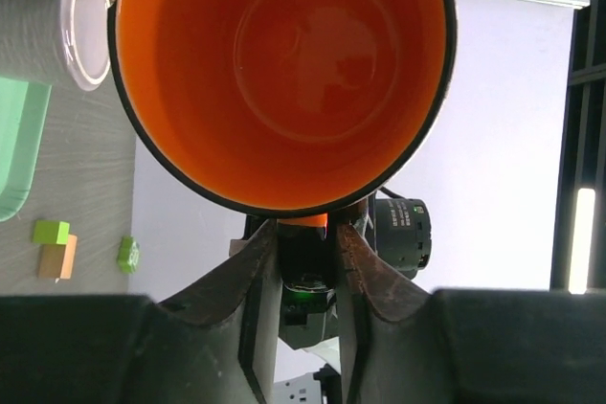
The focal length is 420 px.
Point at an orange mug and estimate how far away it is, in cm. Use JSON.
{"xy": [283, 44], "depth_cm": 16.0}
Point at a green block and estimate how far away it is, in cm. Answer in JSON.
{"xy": [52, 231], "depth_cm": 44.4}
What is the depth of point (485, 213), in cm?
91.7
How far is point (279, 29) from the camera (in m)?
0.159
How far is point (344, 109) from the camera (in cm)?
16.5
